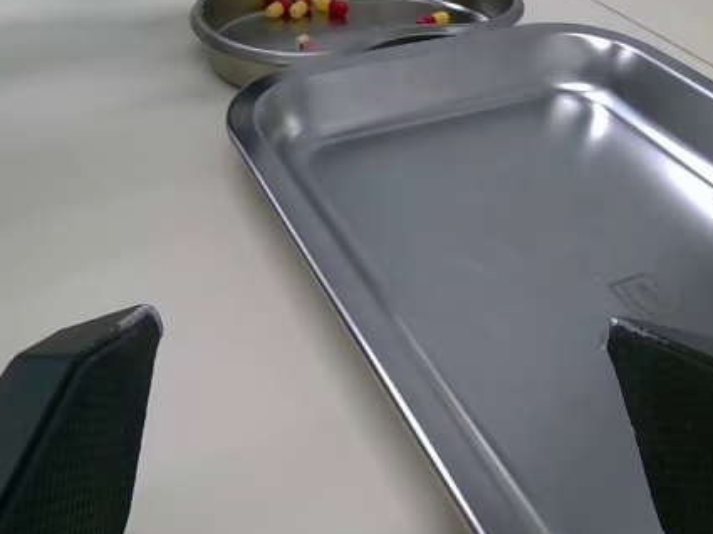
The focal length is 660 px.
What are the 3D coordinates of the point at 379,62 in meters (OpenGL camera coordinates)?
(0.010, 0.090, -0.292)

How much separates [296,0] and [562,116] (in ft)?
0.563

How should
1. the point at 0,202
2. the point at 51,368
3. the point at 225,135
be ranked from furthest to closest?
1. the point at 225,135
2. the point at 0,202
3. the point at 51,368

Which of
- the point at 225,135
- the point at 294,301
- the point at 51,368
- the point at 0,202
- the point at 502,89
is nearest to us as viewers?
the point at 51,368

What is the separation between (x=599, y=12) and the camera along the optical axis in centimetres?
39.9

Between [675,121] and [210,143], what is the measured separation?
205mm

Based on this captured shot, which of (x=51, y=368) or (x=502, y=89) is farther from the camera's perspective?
(x=502, y=89)

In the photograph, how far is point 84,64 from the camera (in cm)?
31.4

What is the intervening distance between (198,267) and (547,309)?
117 mm

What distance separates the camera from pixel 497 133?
0.296 m

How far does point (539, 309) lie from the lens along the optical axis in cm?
21.7

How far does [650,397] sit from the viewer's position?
0.091 metres

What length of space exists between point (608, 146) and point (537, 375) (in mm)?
143

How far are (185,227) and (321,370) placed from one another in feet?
0.262

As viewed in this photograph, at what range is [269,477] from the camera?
0.537 ft

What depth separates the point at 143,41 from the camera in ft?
1.094

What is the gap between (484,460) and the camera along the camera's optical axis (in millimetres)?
154

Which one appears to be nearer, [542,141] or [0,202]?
[0,202]

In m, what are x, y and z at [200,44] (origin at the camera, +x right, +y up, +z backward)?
(-0.080, 0.113, -0.333)

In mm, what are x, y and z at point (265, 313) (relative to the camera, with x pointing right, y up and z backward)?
(-29, -15, -205)

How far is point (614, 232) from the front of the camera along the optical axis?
251 mm

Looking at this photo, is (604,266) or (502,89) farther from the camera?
(502,89)

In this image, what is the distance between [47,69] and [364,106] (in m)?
0.154
